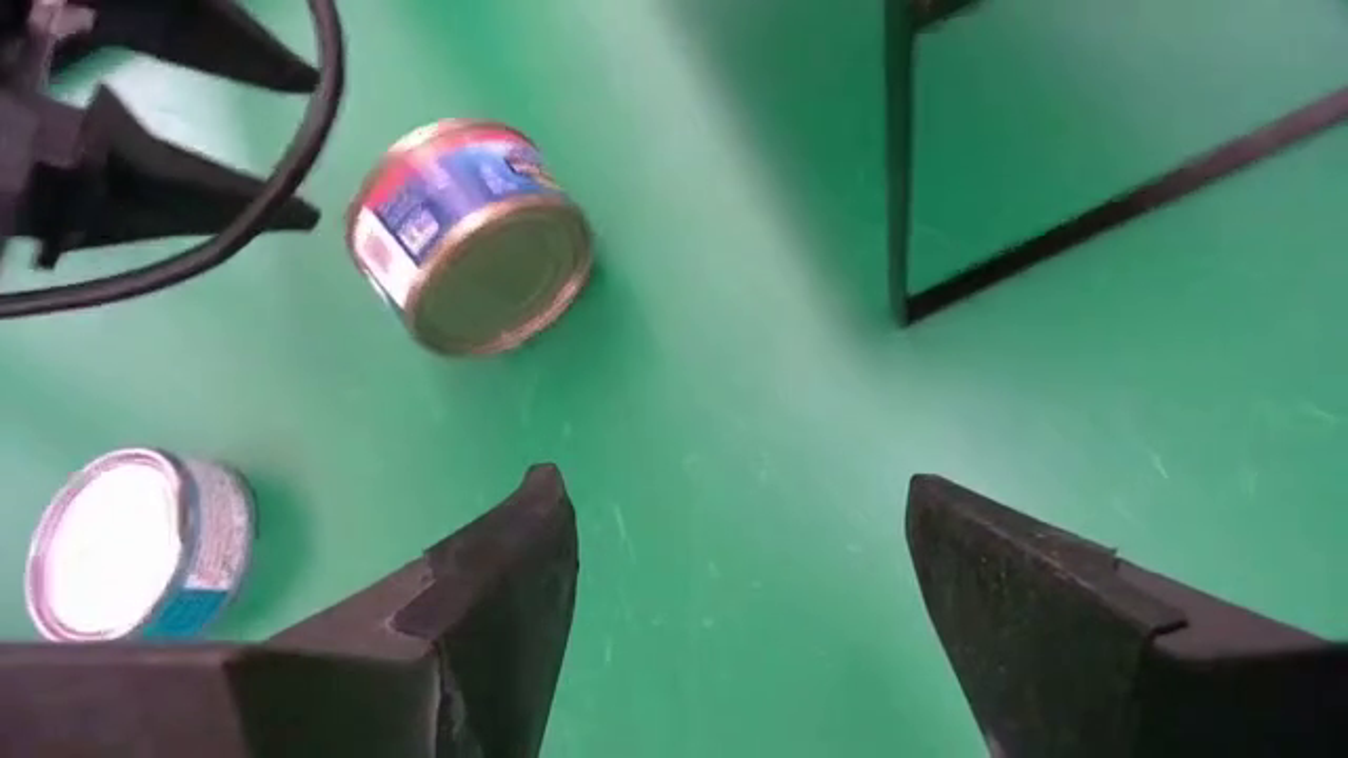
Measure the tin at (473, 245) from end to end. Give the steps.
Real size ≈ 8.9 cm
Edge pixels: (401, 141), (534, 333)
Apparent size = √((534 − 401)² + (333 − 141)²) = 234 px
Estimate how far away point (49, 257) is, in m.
0.20
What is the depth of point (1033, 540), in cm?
8.0
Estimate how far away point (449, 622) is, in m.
0.06
